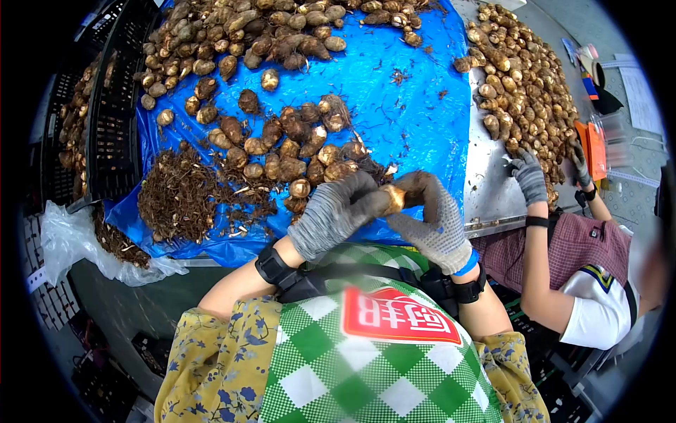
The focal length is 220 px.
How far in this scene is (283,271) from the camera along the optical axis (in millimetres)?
244

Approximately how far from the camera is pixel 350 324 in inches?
7.18

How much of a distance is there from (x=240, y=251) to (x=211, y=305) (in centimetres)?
18.2

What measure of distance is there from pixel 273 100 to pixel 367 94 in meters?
0.20

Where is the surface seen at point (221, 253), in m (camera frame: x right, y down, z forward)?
(-0.267, 0.084, 0.401)

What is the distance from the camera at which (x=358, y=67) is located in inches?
14.96

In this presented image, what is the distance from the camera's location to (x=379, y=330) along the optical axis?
180 millimetres

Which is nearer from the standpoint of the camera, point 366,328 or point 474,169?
point 366,328

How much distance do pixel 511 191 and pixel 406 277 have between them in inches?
17.91

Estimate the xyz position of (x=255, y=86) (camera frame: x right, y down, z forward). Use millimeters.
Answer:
(-190, -269, 367)

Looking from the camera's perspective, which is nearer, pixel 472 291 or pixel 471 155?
pixel 472 291

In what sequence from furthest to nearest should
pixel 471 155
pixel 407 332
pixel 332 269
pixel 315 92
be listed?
pixel 471 155 → pixel 315 92 → pixel 332 269 → pixel 407 332

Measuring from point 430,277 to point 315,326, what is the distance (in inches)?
7.58

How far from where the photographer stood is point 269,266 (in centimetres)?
23.9

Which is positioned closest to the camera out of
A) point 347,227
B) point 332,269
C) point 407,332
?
point 407,332

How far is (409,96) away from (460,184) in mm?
233

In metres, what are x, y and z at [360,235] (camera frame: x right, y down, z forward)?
(0.028, 0.041, 0.425)

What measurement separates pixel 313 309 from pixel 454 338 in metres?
0.15

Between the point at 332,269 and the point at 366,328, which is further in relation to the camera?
the point at 332,269

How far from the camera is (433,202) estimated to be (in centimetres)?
23.4

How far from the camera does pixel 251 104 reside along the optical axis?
1.141 feet

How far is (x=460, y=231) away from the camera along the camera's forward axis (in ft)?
0.78

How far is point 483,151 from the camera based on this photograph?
17.44 inches
